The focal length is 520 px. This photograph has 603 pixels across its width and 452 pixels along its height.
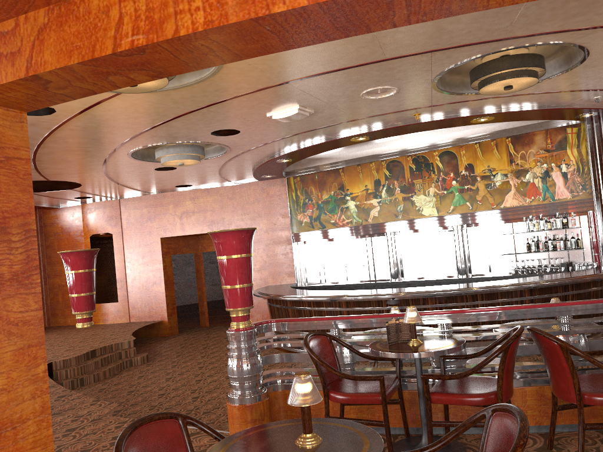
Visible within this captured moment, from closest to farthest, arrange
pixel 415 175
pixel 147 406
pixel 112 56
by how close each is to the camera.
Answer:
pixel 112 56 → pixel 147 406 → pixel 415 175

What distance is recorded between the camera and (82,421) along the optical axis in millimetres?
4958

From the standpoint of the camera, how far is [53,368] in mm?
8460

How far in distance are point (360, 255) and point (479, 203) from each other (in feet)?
9.33

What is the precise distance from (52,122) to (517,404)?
224 inches

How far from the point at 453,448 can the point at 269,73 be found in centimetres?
375

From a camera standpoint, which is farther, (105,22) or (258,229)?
(258,229)

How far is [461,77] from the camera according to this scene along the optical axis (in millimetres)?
6607

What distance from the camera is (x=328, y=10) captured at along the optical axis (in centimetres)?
140

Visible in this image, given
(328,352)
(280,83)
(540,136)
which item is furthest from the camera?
(540,136)

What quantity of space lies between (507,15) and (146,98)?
3.64m

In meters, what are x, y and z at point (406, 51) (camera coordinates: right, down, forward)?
(1.00, -1.74, 4.98)

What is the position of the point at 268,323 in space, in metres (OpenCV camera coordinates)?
(-0.27, 0.73, 4.22)

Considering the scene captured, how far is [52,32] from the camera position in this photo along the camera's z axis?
1618 mm

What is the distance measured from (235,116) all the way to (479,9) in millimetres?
5458

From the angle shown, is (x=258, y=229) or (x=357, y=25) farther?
(x=258, y=229)

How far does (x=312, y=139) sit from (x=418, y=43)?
3923 mm

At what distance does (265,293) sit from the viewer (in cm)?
1000

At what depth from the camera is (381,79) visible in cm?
576

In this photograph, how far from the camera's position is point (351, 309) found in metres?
8.28

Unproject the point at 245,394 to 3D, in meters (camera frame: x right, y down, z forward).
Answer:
(-0.42, 1.20, 3.90)

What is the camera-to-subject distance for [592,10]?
4.45m

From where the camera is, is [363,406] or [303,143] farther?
[303,143]
